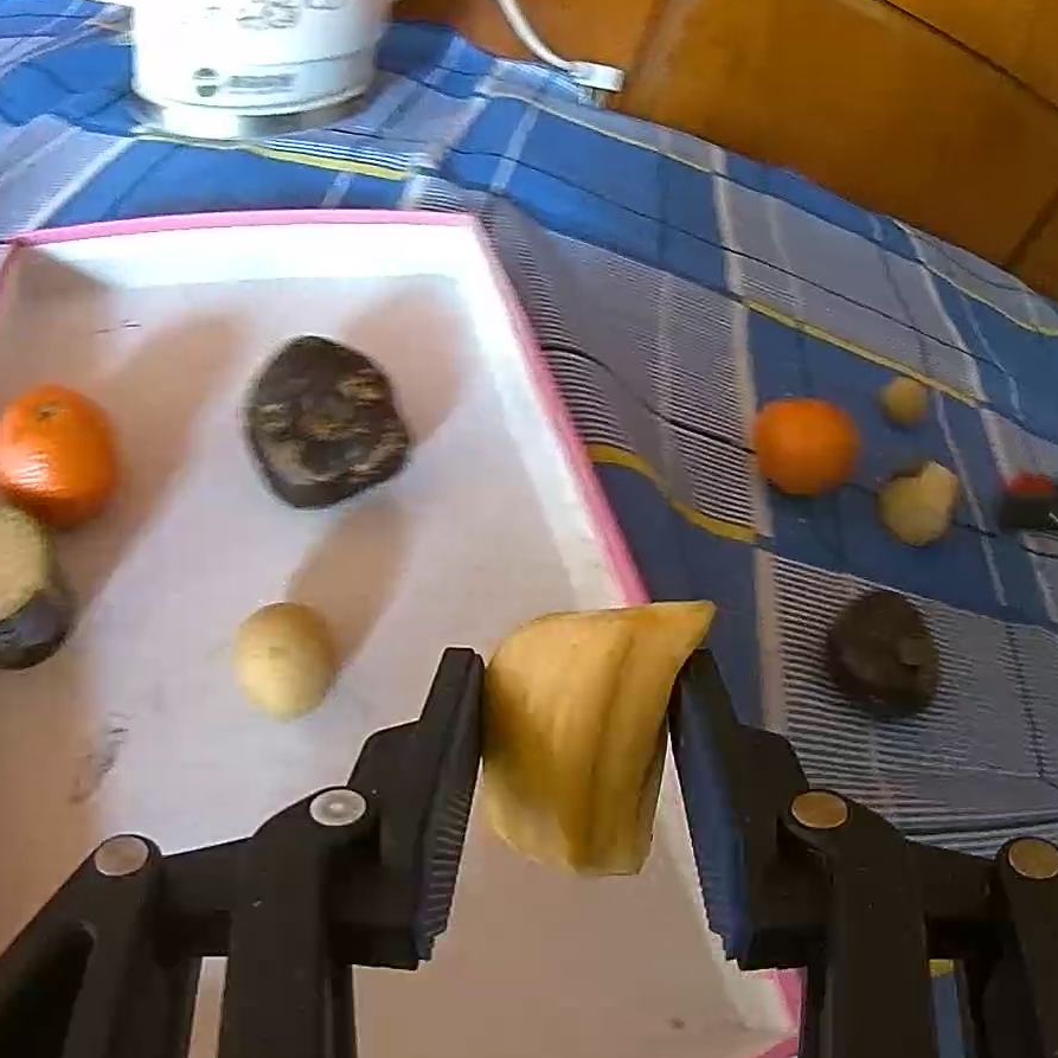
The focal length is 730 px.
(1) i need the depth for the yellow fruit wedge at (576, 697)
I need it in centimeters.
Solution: Around 10.3cm.
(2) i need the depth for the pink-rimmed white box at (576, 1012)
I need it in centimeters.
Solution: Around 14.0cm.
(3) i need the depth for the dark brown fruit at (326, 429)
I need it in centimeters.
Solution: Around 19.5cm.
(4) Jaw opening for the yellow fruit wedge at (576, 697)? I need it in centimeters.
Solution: That'd be about 2.9cm.
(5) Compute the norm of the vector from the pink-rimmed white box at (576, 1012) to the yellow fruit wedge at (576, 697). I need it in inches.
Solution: Estimated: 4.0in.
